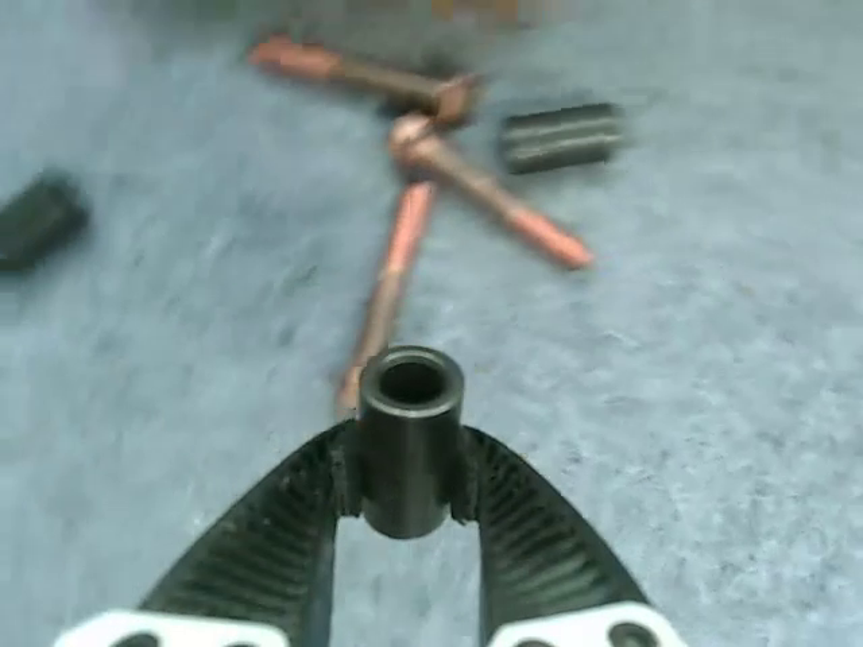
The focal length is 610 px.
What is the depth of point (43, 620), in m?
0.213
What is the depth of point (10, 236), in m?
0.195
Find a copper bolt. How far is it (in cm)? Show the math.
Pixel: (414, 144)
Edges: (394, 125), (574, 268)
Span in the image = √((574 − 394)² + (268 − 125)²) = 230 px
Physical span ≈ 7.2 cm
Depth = focal length × physical span ÷ span in the image = 610 × 7.2 ÷ 230 = 19.1 cm
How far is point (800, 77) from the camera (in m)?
0.197
